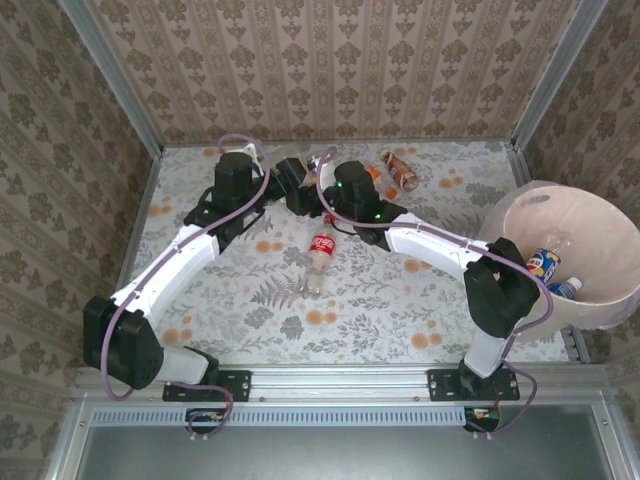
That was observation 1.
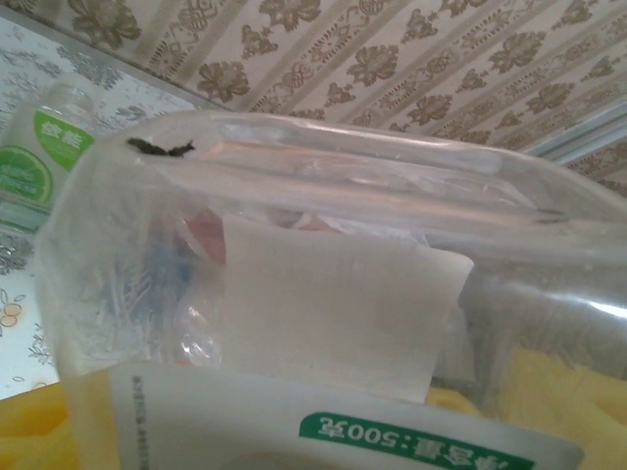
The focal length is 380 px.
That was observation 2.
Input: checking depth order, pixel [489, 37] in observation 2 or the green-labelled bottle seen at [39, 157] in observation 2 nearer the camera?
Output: The green-labelled bottle seen at [39, 157] in observation 2 is closer to the camera.
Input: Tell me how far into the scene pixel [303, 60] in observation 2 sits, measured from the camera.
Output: Maybe 47.5cm.
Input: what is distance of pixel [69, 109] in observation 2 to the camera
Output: About 29.5cm.
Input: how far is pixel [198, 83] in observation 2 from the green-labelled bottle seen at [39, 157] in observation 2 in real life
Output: The distance is about 26.5cm.
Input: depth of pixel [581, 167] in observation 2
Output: About 69.4cm from the camera.
